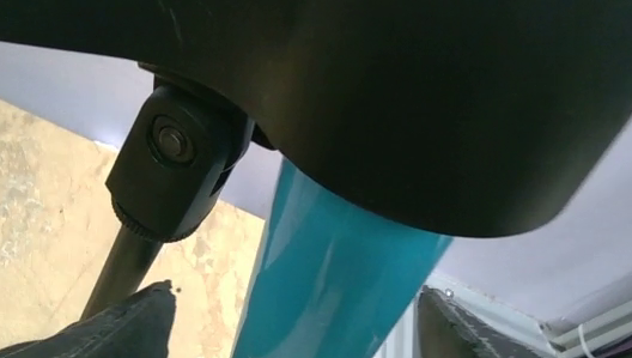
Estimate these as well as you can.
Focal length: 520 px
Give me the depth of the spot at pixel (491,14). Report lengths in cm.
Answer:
5.1
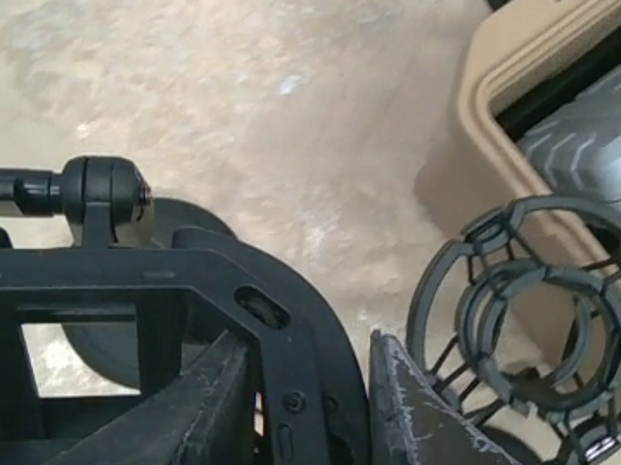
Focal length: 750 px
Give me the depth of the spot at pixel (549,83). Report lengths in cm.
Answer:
38.5
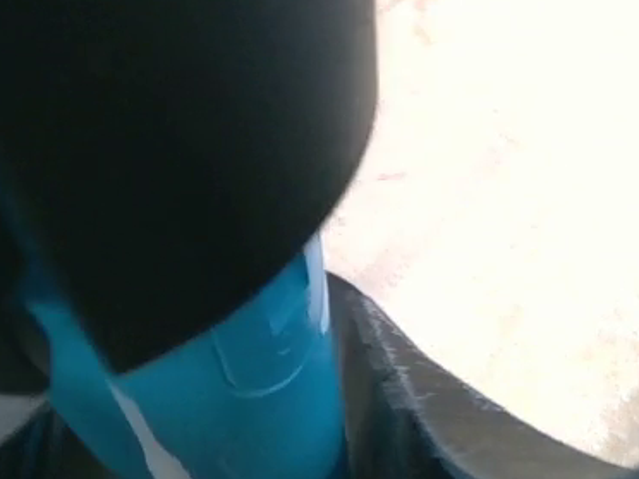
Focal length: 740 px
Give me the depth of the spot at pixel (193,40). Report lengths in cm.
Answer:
4.5
